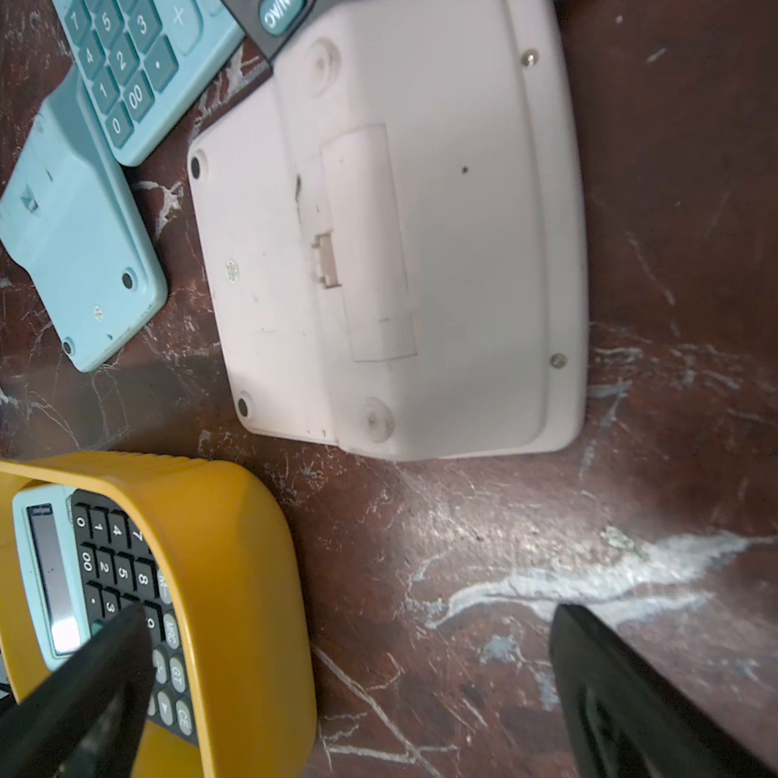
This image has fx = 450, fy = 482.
The pink calculator seen at [399, 223] lies ahead of the gripper tips, along the gripper axis, by 2.2 inches.
The alignment correction needed for the pink calculator seen at [399, 223] in the end effector's frame is 0.5 inches to the right and 2.7 inches up.
